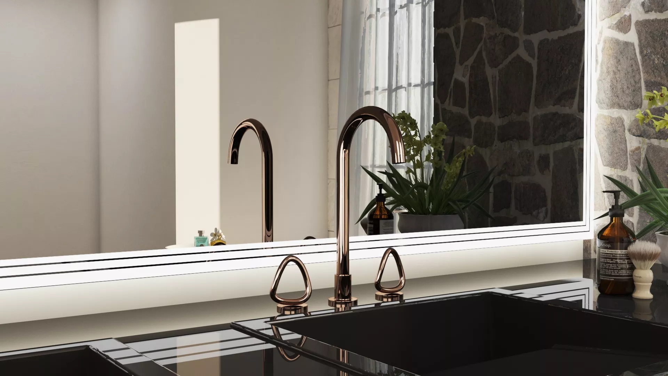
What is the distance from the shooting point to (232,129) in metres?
1.37

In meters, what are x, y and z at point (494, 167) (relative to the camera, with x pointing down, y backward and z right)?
(-0.06, -1.92, 0.49)

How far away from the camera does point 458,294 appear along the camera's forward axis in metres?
1.40

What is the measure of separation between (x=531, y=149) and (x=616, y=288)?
0.65 meters

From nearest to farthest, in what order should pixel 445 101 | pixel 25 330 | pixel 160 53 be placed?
pixel 25 330
pixel 160 53
pixel 445 101

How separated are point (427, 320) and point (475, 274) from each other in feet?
1.52

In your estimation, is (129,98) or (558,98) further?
(558,98)

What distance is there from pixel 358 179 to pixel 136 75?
0.60 meters

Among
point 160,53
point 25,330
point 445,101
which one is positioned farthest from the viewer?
point 445,101

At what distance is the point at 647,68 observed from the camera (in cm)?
198

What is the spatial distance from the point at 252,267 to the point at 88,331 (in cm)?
40

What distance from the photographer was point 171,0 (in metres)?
1.33

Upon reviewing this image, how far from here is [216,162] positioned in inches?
53.6

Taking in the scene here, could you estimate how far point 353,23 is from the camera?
5.04ft

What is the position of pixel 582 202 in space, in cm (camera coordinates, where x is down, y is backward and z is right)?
(5, -207, 82)

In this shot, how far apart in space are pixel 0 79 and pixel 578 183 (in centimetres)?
170

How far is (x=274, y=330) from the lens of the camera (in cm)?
109

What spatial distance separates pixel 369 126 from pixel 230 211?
1.46ft

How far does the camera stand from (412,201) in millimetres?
1662

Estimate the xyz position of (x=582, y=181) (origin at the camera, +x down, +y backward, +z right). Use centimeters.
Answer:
(-2, -206, 82)

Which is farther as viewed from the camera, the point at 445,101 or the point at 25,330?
the point at 445,101

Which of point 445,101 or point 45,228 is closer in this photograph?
point 45,228

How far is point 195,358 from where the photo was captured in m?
0.94
